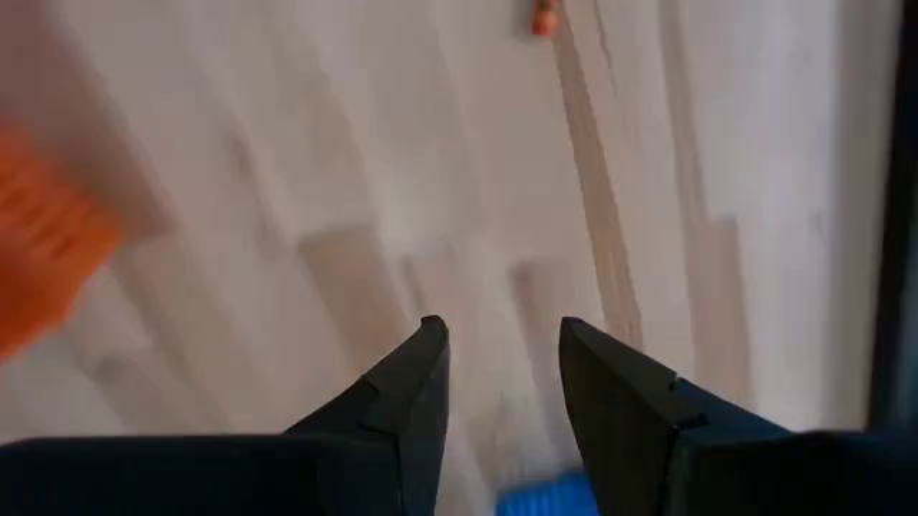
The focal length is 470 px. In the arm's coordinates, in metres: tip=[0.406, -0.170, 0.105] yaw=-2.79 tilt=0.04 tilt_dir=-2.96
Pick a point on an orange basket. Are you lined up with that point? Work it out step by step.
Orange basket: pixel (59, 230)
Spot straight below the gripper: (482, 213)
Offset right in the picture ≈ -0.163 m
Offset up in the picture ≈ 0.003 m
Picture right, in the arm's axes = (cos(yaw), sin(yaw)) = (cos(-2.79), sin(-2.79)) = (-0.939, -0.344)
Picture up, in the arm's axes = (-sin(yaw), cos(yaw)) = (0.344, -0.939)
Move = offset right × picture right + offset up × picture up = -0.163 × (-0.939, -0.344) + 0.003 × (0.344, -0.939) = (0.154, 0.053) m
Target = tip + move = (0.406, -0.170) + (0.154, 0.053) = (0.560, -0.117) m
Distance to move = √(0.154² + 0.053²) = 0.163 m
Lined up (within 0.02 m)? 0.163 ≥ 0.02, so no
